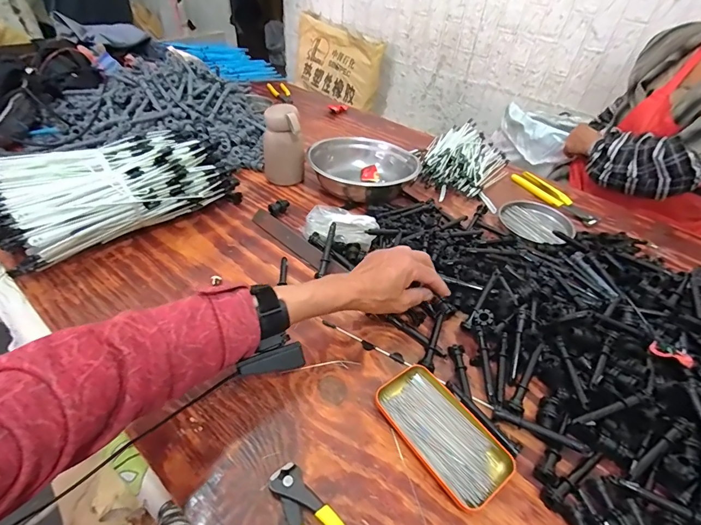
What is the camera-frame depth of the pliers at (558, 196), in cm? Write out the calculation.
Opposite edges: (514, 173), (594, 224)
Actual span parallel to the image plane ≈ 19.9 cm
Apparent span = √((594 − 514)² + (224 − 173)²) = 95 px
Focal length ≈ 370 px
Distance = focal length × actual span / apparent span = 370 × 19.9 / 95 = 77.5 cm
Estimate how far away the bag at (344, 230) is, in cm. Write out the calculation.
Opposite edges: (305, 221), (375, 236)
Actual span parallel to the image plane ≈ 11.8 cm
Apparent span = √((375 − 305)² + (236 − 221)²) = 72 px
Distance = focal length × actual span / apparent span = 370 × 11.8 / 72 = 60.6 cm
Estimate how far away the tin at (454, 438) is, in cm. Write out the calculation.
Opposite edges: (392, 379), (497, 493)
Actual span parallel to the image plane ≈ 16.4 cm
Apparent span = √((497 − 392)² + (493 − 379)²) = 155 px
Distance = focal length × actual span / apparent span = 370 × 16.4 / 155 = 39.1 cm
